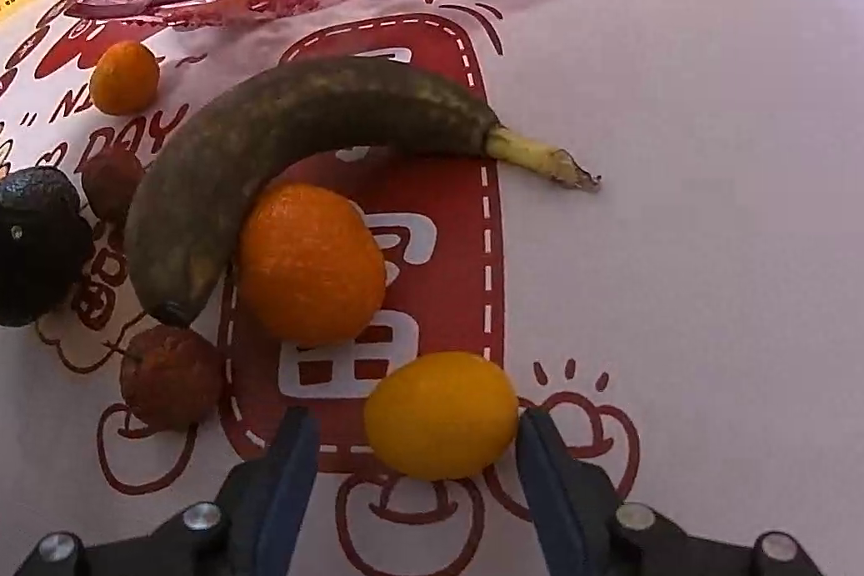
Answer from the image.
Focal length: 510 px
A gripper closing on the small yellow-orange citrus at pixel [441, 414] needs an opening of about 0.037 metres.
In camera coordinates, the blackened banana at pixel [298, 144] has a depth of 0.139 metres.
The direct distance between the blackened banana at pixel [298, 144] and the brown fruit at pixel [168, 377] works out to 0.076 metres.
